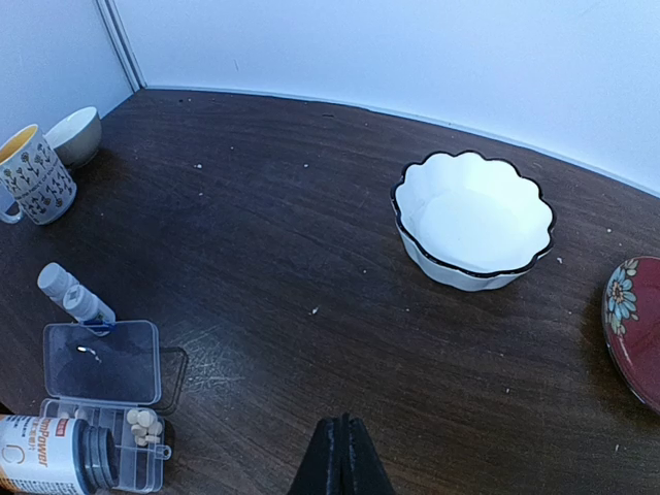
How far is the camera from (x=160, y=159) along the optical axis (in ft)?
1.413

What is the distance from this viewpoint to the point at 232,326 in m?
0.269

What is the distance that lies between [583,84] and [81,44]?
85.8cm

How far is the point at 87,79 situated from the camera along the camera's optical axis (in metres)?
0.549

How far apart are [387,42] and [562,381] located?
414 mm

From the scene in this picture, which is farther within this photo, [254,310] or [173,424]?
[254,310]

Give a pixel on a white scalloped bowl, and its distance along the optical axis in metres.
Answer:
[473, 217], 0.304 metres

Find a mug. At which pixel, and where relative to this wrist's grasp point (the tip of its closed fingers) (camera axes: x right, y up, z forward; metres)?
(36, 175), offset (-0.383, 0.143, 0.235)

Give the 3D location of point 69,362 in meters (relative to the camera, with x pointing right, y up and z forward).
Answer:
(-0.251, -0.111, 0.251)

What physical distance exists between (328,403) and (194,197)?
26.8 cm

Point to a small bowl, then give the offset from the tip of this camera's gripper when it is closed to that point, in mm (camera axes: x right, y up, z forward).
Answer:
[77,135], offset (-381, 216, 309)

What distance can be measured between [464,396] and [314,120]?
373 millimetres

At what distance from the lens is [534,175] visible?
0.348 m

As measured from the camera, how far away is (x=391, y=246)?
11.98 inches

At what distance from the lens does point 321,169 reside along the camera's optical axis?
0.378m

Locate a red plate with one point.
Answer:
(634, 330)

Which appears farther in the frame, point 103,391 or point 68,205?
point 68,205

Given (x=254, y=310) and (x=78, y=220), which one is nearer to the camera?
(x=254, y=310)

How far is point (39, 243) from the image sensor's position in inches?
14.09

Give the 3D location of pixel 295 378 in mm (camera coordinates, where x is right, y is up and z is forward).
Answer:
(-29, -97, 240)

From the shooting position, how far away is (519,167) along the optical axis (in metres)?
0.358
